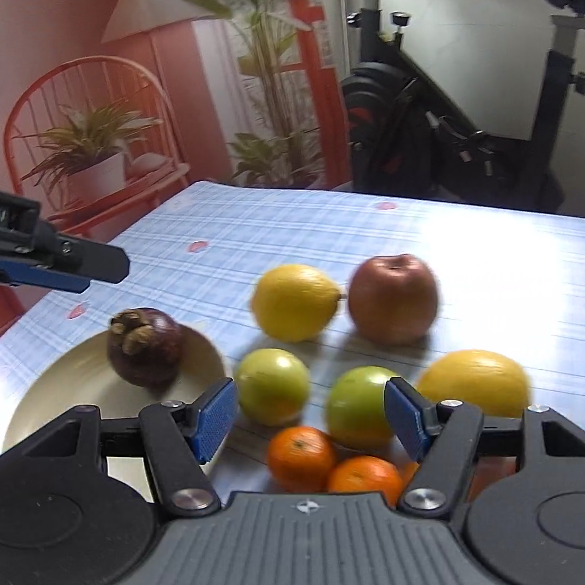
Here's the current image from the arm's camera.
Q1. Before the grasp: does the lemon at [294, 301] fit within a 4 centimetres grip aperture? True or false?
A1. False

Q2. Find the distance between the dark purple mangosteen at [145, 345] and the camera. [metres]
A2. 0.247 metres from the camera.

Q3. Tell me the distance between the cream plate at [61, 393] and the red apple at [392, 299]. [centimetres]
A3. About 27.2 centimetres.

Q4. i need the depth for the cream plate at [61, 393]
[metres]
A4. The depth is 0.277 metres.

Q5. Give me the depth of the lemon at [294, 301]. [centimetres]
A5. Approximately 26.7 centimetres.

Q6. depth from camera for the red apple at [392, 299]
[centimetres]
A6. Close to 24.7 centimetres.

